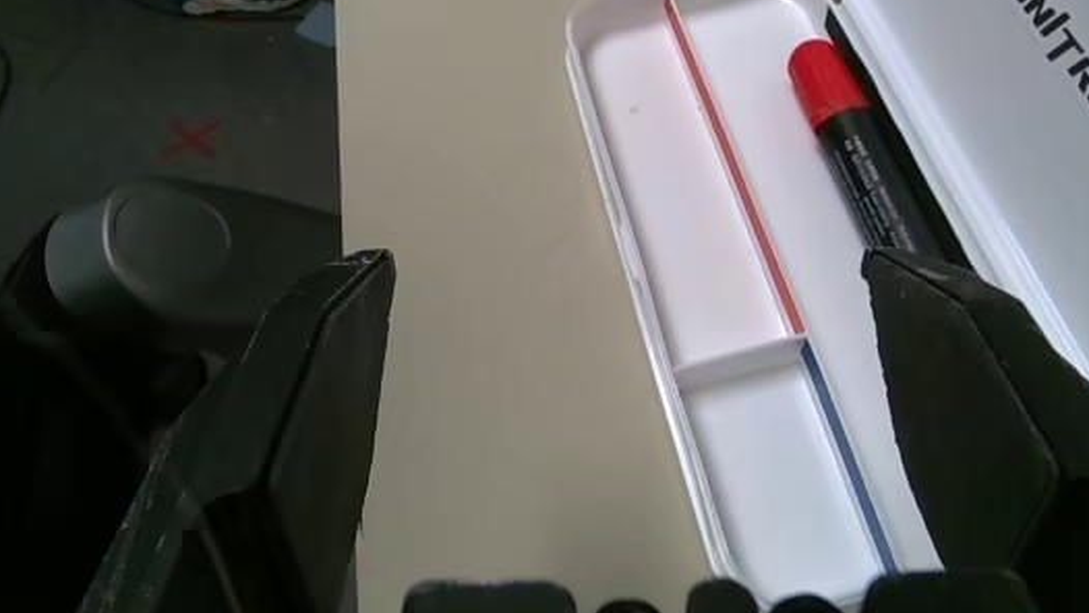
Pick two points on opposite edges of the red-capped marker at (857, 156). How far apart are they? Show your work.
Actual size ≈ 1.6 cm
Edge pixels: (831, 169), (885, 143)
Size in the image = √((885 − 831)² + (169 − 143)²) = 60 px
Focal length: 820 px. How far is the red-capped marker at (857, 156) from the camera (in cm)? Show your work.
Distance = focal length × actual size ÷ size in the image = 820 × 1.6 ÷ 60 = 21.9 cm
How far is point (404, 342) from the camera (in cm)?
23.4
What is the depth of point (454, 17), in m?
0.298
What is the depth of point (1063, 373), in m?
0.085
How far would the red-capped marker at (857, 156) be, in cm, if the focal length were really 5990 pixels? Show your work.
Distance = focal length × actual size ÷ size in the image = 5990 × 1.6 ÷ 60 = 159.7 cm
